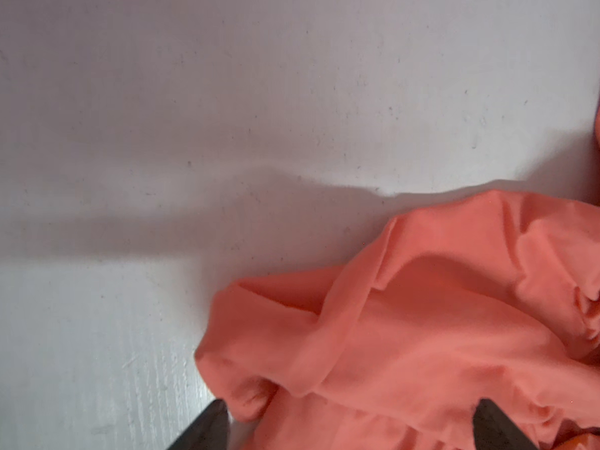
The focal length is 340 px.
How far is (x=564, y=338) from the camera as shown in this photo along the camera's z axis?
18.4cm

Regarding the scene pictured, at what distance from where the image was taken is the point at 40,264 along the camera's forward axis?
0.127 m

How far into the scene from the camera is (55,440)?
0.141 meters

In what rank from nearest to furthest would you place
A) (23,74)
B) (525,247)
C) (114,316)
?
(23,74) < (114,316) < (525,247)

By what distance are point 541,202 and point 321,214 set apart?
10.7cm

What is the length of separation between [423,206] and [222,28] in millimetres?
103

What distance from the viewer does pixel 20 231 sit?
12.3 centimetres

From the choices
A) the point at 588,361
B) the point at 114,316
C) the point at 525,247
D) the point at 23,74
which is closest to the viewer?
the point at 23,74

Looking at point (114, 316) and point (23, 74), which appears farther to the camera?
point (114, 316)

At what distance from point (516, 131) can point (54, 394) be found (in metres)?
0.217

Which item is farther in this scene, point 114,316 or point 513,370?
point 513,370

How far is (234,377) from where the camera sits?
127 millimetres

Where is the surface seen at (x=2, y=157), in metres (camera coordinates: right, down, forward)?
(-0.088, -0.019, 0.118)

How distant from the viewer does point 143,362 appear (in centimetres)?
14.1

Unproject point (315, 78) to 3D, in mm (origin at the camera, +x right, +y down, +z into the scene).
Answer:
(7, -51, 128)

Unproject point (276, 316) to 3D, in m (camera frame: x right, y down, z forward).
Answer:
(-0.007, 0.028, 0.112)

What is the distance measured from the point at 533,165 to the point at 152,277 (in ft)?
0.587

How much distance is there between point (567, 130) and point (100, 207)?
20.9 centimetres

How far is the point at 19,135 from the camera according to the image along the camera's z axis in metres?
0.118

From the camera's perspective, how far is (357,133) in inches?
5.33

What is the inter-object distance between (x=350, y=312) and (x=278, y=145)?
0.064 meters

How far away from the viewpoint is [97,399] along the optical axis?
141 millimetres

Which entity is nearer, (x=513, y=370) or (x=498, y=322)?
(x=498, y=322)
